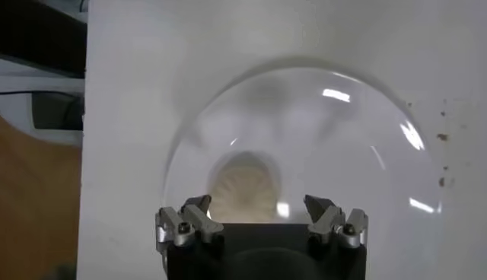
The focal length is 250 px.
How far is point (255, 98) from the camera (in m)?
0.287
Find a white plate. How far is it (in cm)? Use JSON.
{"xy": [305, 116], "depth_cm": 29.6}
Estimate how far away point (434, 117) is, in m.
0.310
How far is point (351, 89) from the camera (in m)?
0.288
